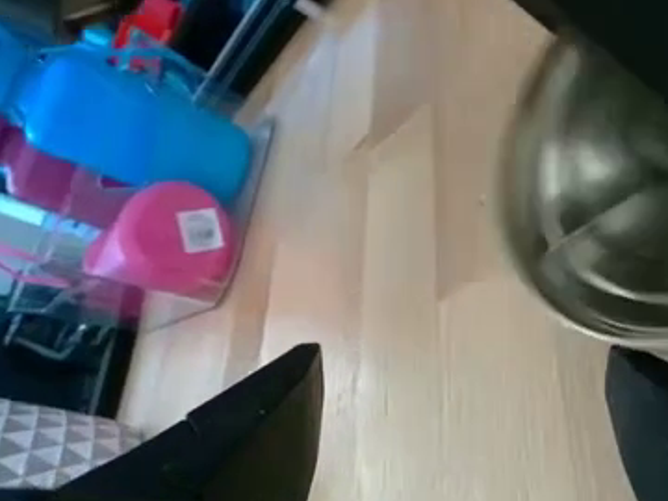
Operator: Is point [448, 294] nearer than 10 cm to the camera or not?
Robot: Nope
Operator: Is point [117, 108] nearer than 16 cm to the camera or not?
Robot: Nope
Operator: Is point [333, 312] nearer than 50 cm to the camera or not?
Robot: Yep
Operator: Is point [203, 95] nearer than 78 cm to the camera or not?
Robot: Yep
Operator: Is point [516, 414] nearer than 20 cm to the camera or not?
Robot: Yep
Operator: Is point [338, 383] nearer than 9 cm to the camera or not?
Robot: Nope
